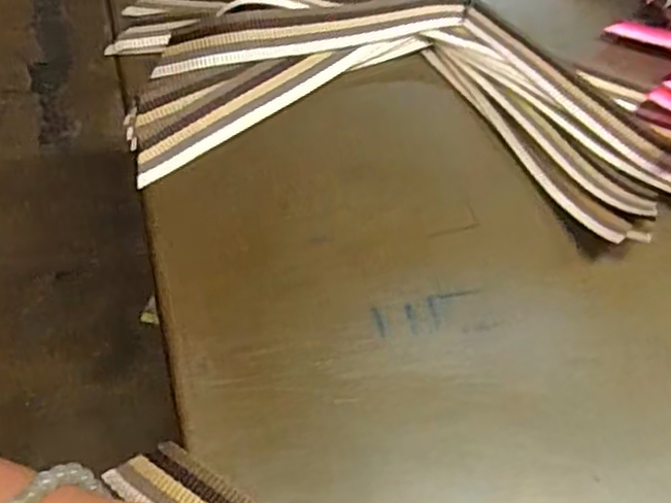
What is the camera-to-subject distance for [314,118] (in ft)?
1.397

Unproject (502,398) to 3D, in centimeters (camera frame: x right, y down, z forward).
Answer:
(8.1, 7.1, 34.1)

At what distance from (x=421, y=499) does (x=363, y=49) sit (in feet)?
0.908

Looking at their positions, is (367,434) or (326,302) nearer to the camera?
(367,434)

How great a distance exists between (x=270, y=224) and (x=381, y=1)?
0.172 m

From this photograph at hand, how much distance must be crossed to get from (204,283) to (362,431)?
11.1 centimetres

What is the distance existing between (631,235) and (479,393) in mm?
120

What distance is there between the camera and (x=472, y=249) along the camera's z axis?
0.386 metres

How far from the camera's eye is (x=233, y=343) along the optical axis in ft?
1.145

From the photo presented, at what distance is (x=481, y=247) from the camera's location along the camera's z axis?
0.387 metres

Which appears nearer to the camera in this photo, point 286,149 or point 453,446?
point 453,446

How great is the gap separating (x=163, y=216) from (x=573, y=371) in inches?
9.00

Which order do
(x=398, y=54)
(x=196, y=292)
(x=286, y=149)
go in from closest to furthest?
1. (x=196, y=292)
2. (x=286, y=149)
3. (x=398, y=54)

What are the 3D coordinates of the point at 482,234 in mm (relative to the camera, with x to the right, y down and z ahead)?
(82, -9, 393)

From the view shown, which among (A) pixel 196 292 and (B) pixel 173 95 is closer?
(A) pixel 196 292

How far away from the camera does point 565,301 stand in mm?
374

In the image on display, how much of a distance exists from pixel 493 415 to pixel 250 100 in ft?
0.751

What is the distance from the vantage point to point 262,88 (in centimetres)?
43.1

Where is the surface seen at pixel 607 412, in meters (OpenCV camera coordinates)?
(0.132, 0.078, 0.341)

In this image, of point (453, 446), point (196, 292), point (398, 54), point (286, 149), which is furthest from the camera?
point (398, 54)

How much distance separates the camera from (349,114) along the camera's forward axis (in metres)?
0.428

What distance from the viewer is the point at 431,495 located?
0.315 m

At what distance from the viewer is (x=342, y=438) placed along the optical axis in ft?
1.073
